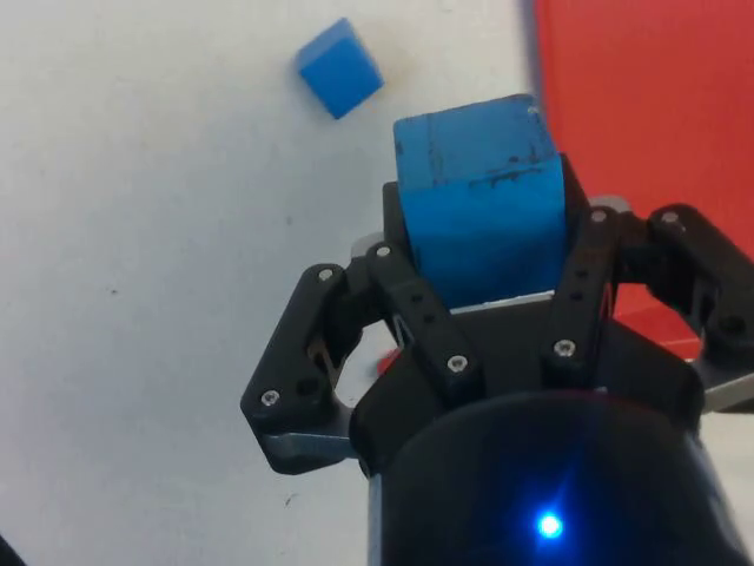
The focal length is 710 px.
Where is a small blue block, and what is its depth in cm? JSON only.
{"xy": [333, 64], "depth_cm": 33.0}
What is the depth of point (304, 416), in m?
0.149
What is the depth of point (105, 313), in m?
0.439
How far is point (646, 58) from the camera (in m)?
0.360
